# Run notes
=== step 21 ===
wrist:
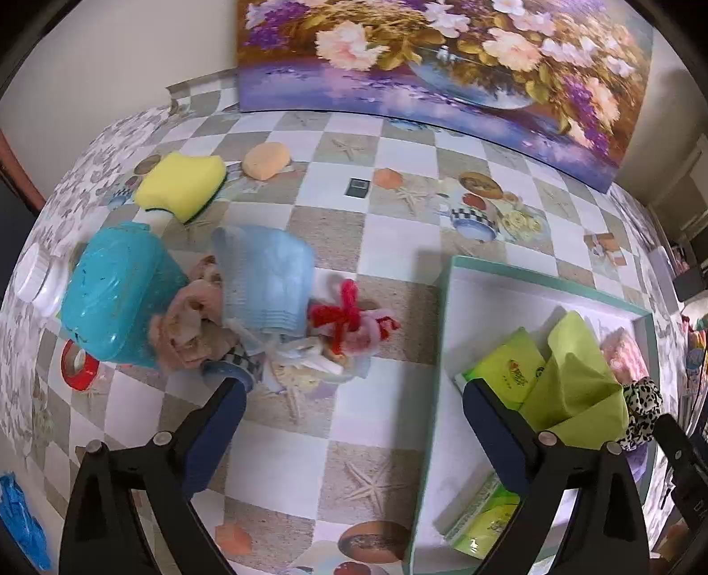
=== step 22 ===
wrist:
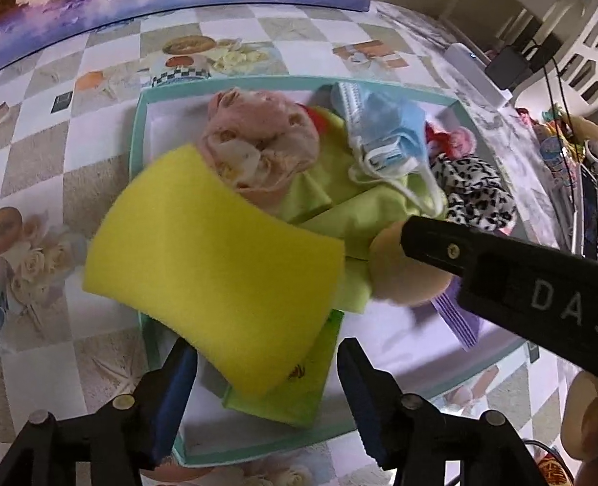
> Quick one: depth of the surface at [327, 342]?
That's 143 millimetres.
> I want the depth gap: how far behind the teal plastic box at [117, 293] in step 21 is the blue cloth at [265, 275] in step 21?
About 61 millimetres further away.
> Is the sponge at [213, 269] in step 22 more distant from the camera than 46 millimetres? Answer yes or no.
Yes
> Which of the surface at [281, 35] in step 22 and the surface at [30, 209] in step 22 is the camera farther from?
The surface at [281, 35] in step 22 is the farther one.
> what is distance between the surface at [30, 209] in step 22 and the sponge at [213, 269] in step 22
Best guess: 171 millimetres.
